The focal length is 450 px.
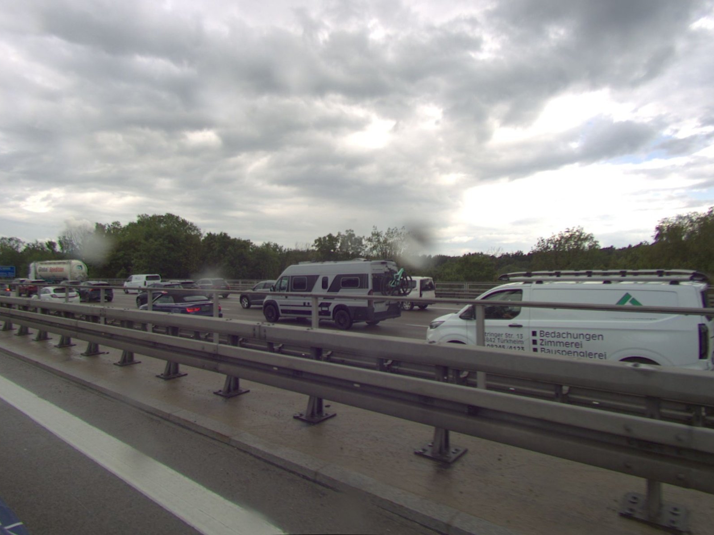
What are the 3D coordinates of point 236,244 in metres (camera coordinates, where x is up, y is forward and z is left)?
(4.03, 77.72, 21.41)

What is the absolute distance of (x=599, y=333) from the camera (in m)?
7.68

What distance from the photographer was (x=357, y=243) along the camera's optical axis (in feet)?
220

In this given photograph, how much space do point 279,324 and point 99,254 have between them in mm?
70881

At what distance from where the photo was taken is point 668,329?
716 centimetres

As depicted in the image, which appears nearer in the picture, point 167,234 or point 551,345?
point 551,345

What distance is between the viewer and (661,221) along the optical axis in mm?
40069

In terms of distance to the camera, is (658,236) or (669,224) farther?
(658,236)

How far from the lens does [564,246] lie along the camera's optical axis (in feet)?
251

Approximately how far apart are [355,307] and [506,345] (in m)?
8.08

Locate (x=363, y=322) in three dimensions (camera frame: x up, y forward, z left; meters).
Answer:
(-1.92, 16.12, -0.21)

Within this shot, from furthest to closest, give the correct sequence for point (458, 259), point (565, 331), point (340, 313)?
1. point (458, 259)
2. point (340, 313)
3. point (565, 331)

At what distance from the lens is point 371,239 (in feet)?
229

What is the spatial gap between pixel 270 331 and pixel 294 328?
3.89 ft

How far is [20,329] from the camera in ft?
33.4

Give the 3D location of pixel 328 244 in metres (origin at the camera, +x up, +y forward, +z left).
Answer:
(3.63, 70.66, 4.55)

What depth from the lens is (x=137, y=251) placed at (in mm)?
77206

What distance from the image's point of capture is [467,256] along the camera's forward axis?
68.1 meters

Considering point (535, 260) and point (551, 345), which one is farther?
point (535, 260)

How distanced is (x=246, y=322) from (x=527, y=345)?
46.4 ft

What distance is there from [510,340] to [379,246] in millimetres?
63317

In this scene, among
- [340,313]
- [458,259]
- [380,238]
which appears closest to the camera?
[340,313]

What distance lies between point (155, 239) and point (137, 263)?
5.62 m
